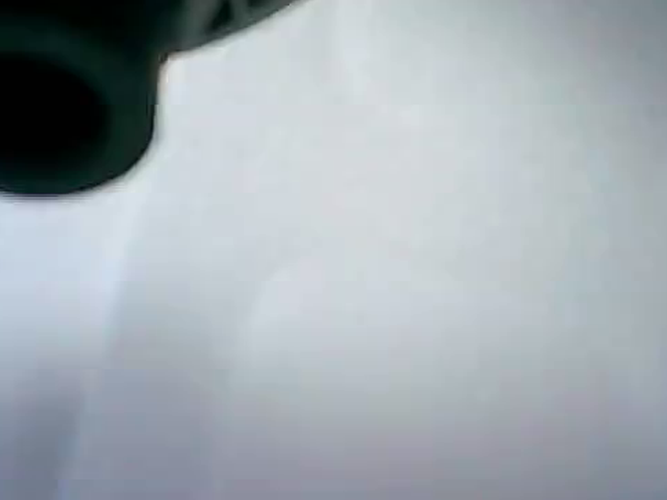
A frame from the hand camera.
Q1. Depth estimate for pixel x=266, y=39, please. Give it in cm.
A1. 16.9 centimetres

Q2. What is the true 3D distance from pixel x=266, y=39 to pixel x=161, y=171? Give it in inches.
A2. 1.9 inches

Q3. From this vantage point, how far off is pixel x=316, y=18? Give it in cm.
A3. 16.6 centimetres

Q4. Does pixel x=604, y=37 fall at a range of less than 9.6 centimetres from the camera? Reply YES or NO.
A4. NO

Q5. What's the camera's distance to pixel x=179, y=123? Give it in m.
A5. 0.178 metres

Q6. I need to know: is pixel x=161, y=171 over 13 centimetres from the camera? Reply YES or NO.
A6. YES

